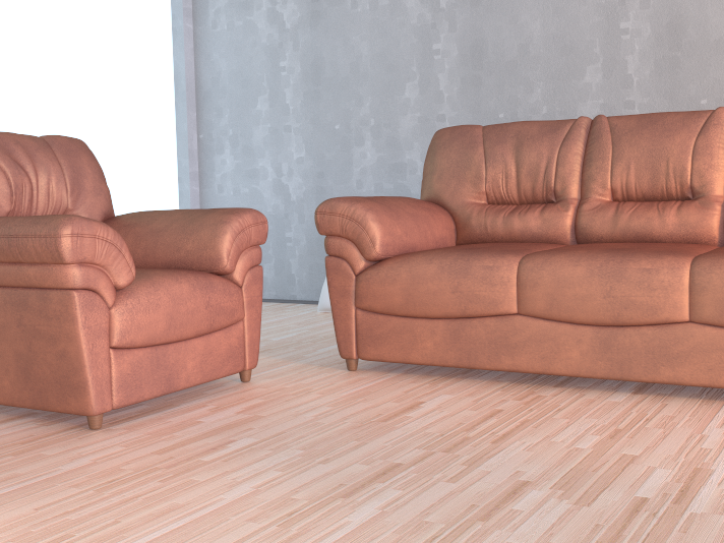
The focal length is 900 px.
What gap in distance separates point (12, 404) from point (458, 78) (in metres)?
3.04

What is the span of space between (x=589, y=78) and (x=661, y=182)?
1321mm

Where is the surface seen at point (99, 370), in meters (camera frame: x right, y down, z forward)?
(-0.75, 0.28, 2.62)

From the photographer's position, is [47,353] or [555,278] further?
[555,278]

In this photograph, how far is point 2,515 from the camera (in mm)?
1966

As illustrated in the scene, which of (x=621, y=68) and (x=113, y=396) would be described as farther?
(x=621, y=68)

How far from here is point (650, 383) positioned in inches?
119

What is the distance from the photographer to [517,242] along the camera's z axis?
362 centimetres

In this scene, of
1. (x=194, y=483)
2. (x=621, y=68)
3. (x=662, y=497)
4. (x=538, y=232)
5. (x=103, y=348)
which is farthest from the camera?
(x=621, y=68)

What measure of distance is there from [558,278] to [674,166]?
32.6 inches

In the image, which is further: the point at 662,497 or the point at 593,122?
the point at 593,122

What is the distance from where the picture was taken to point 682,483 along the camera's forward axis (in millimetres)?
1997

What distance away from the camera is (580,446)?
231cm

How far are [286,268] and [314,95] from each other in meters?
1.09

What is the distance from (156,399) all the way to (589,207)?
1769mm

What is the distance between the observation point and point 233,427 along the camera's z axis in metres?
2.63

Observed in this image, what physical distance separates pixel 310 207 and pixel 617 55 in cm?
203

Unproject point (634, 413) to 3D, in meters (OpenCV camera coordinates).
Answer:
(0.80, 0.42, 2.63)

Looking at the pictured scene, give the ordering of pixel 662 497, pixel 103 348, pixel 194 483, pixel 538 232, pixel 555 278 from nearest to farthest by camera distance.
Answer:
1. pixel 662 497
2. pixel 194 483
3. pixel 103 348
4. pixel 555 278
5. pixel 538 232

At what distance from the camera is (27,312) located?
8.69 feet

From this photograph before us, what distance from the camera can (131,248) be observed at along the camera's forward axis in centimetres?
330

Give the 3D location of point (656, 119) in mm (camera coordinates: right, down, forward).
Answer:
(1160, -599, 3498)

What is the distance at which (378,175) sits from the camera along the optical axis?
525 cm
